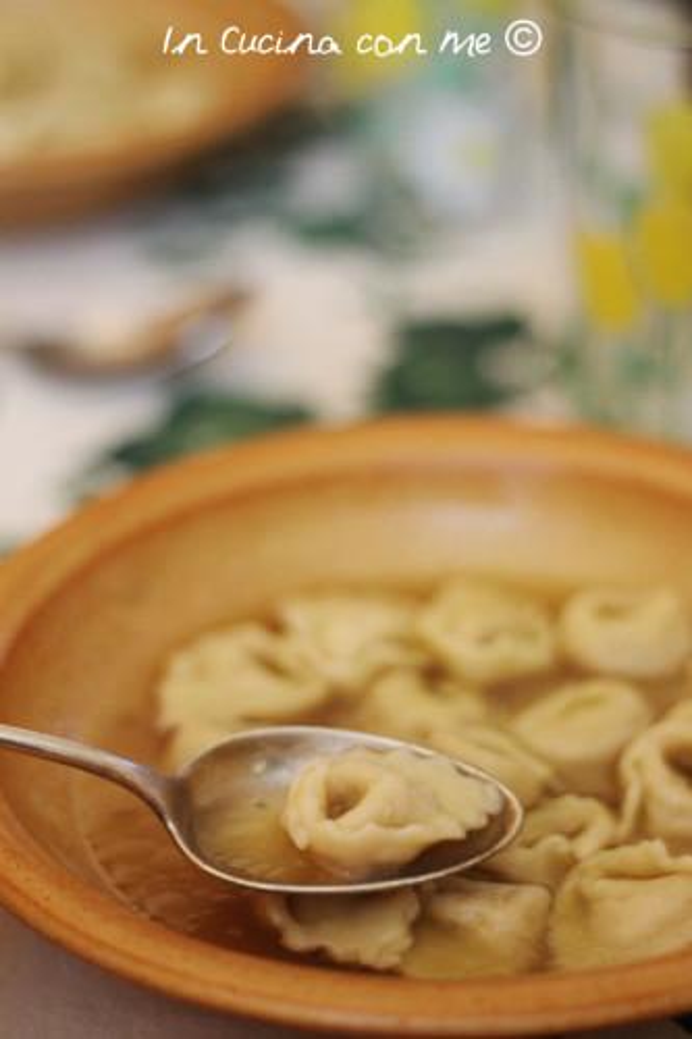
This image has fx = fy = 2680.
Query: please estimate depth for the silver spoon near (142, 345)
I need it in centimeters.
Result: 75.1 centimeters
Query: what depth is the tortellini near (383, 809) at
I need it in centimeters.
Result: 54.2 centimeters
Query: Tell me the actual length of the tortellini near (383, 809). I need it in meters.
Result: 0.045 meters
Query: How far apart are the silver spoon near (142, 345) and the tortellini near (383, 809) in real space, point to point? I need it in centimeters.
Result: 24.4 centimeters
